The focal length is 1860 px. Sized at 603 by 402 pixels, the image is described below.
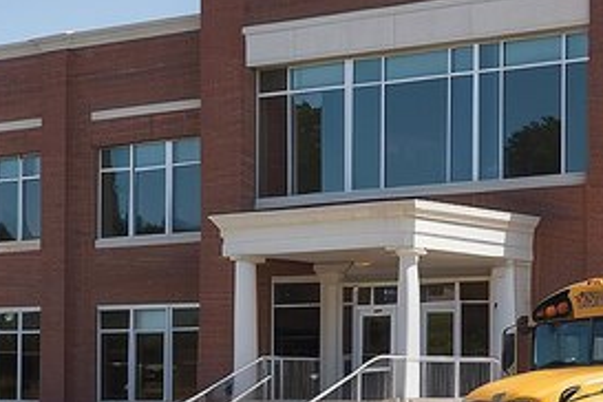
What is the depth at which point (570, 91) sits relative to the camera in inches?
1369

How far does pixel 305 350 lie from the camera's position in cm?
3850

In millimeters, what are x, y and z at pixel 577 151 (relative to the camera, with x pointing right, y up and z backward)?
(5168, 931, -34681)

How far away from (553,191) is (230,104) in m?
7.88

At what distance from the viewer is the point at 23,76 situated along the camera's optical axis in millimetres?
45440

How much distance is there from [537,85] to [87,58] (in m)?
13.1

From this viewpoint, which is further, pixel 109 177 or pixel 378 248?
pixel 109 177

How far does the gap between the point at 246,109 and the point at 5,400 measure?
10.8 metres

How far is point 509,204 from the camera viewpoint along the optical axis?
3520 centimetres

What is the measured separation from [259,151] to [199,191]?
2.57 metres

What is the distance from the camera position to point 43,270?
146 ft

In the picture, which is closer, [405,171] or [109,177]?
[405,171]

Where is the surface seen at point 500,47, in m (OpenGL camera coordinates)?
(3.82, 2.95, -35.69)

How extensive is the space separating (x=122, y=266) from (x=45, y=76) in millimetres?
5167

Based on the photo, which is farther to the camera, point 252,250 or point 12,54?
point 12,54

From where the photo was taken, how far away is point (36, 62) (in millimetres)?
45039

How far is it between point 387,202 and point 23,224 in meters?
14.8

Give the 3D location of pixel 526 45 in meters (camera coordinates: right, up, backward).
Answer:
(4.30, 2.98, -35.41)

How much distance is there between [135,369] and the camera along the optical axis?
42.7 meters

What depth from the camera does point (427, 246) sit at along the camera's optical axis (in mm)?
32777

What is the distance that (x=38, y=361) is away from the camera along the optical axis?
146ft
